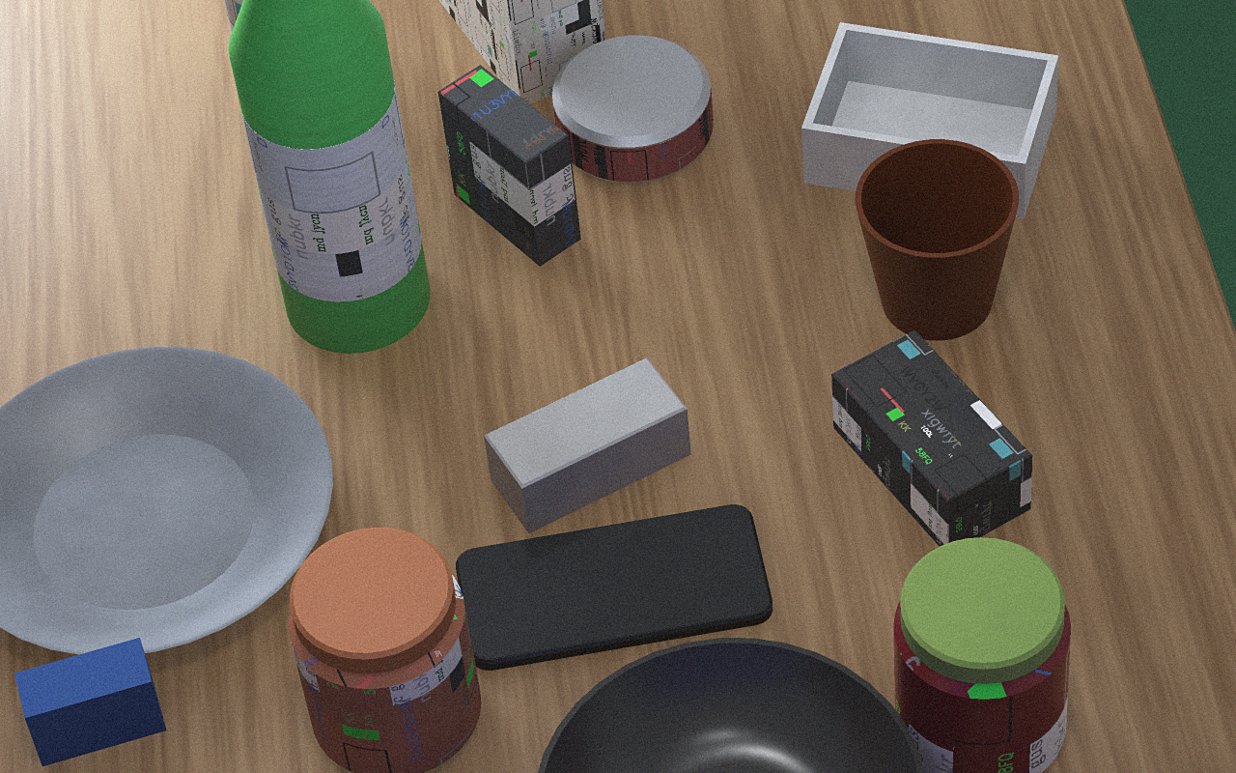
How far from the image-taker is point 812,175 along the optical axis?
177.9 cm

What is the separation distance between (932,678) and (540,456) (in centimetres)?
25.2

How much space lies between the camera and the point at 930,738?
150.5cm

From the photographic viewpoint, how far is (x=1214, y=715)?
1547mm

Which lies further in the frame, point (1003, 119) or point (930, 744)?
point (1003, 119)

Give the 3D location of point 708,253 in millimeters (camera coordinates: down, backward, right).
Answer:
(-69, -1758, 47)

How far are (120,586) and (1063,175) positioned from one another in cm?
54.0

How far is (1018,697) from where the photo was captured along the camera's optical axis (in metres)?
1.47

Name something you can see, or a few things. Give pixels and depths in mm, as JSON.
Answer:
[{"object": "phone", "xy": [613, 586], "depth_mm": 1610}]

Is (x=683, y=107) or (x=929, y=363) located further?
(x=683, y=107)

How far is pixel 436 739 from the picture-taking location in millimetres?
1539

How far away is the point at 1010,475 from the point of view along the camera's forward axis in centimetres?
160.1

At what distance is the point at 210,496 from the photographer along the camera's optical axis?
1.67 metres

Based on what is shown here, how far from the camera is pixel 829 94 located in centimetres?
178.7

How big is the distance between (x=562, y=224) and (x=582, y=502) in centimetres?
17.5

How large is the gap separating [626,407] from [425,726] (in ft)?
0.68

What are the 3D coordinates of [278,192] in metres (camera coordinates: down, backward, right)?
(-0.095, -1.650, -0.167)

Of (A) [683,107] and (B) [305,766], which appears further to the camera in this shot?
(A) [683,107]
